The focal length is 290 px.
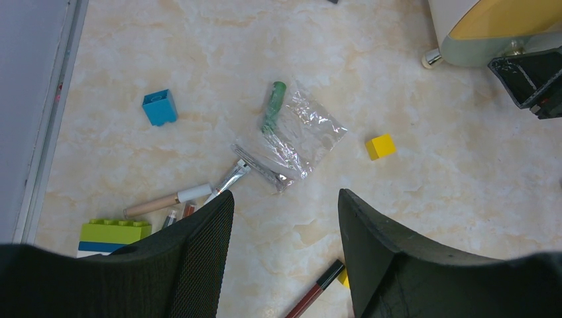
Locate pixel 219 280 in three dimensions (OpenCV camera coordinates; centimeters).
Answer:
(-2.8, 5.0, 11.8)

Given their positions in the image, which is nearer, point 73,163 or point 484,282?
point 484,282

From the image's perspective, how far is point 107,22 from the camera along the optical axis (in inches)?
15.10

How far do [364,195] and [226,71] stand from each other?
0.244m

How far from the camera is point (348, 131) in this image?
381mm

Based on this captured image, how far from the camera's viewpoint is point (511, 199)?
1.248ft

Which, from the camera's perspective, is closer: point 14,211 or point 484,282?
point 484,282

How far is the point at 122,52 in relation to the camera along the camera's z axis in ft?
1.240

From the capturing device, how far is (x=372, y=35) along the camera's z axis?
0.407 meters

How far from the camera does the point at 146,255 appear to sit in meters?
0.065

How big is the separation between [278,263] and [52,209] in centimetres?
28.0

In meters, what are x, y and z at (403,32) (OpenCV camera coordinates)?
(0.171, -0.184, 0.411)

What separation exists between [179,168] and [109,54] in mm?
182

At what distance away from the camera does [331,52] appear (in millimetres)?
398

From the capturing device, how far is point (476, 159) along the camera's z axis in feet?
1.268

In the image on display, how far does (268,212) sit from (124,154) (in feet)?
0.641

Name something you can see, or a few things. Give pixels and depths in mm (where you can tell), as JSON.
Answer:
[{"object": "green brick", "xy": [112, 232], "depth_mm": 310}, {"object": "blue block", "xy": [159, 108], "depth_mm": 342}, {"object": "silver tube", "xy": [228, 179], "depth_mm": 351}, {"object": "red pencil", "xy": [318, 291], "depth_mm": 334}, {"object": "crumpled clear bag", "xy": [301, 136]}, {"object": "yellow cube", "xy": [380, 146], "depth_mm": 355}]

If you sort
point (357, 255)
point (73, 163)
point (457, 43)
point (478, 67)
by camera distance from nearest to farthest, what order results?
1. point (357, 255)
2. point (457, 43)
3. point (73, 163)
4. point (478, 67)
